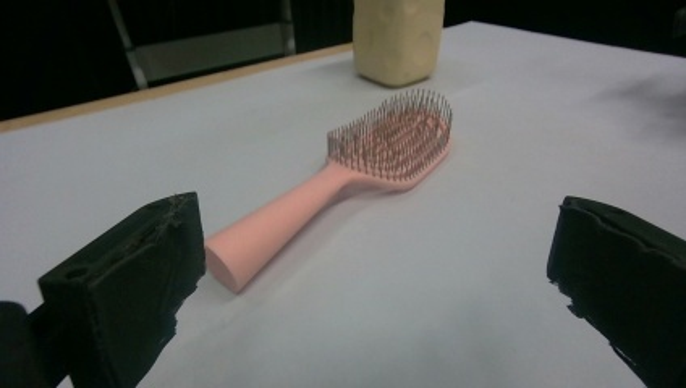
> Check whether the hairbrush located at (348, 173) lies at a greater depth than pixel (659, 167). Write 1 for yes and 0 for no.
0
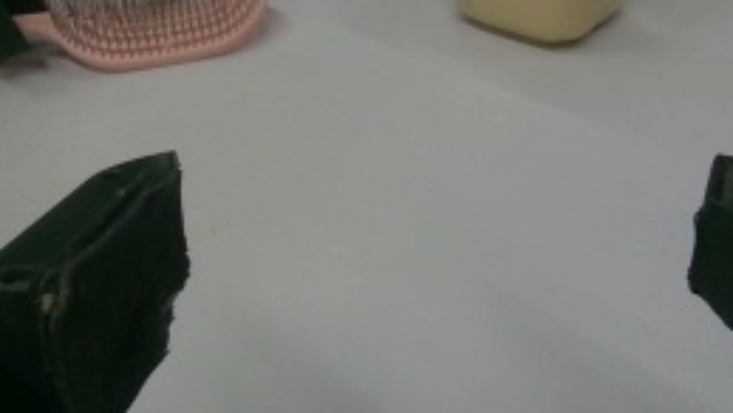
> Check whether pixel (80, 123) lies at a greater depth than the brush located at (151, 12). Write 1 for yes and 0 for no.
0
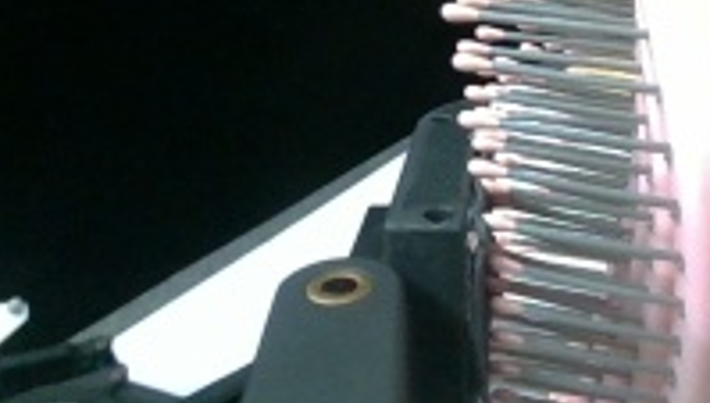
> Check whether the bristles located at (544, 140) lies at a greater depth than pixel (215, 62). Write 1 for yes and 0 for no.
0
